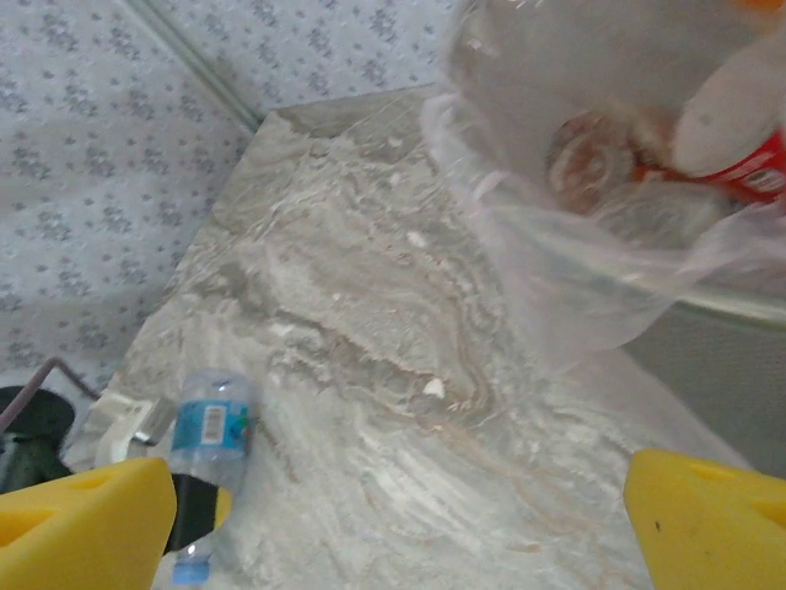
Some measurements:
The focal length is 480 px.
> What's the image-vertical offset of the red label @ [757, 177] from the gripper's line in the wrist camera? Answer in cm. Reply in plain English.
Approximately 3.5 cm up.
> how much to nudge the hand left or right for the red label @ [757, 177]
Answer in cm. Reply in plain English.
Around 13.8 cm right.
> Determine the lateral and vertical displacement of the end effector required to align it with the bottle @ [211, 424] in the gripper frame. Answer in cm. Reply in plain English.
It's 18.2 cm left and 24.7 cm down.
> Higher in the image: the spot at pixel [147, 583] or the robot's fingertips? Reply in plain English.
In the image, the robot's fingertips appear higher than the spot at pixel [147, 583].
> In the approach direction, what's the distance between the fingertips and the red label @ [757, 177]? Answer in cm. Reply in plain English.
Estimated 11.3 cm.
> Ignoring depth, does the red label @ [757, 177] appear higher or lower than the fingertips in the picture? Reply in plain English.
In the picture, the red label @ [757, 177] appears higher than the fingertips.
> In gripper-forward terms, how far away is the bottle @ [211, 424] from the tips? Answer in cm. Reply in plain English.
30.7 cm or so.
